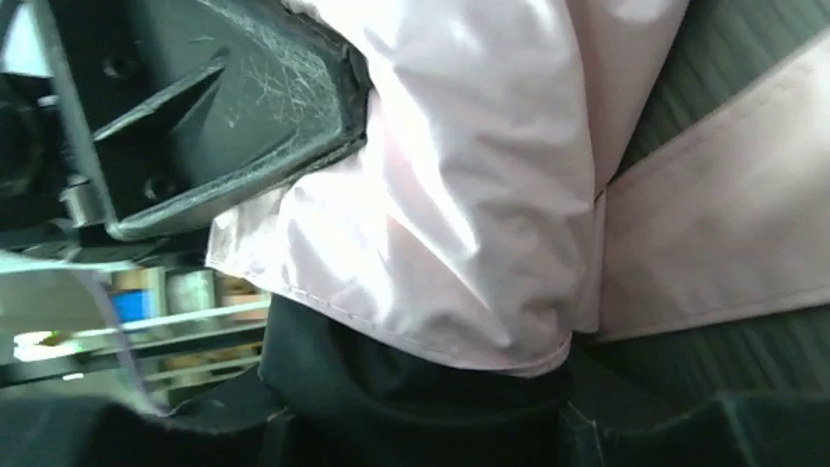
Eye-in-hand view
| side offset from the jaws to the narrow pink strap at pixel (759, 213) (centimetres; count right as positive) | 4.3 |
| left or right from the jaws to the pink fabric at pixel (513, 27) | right |
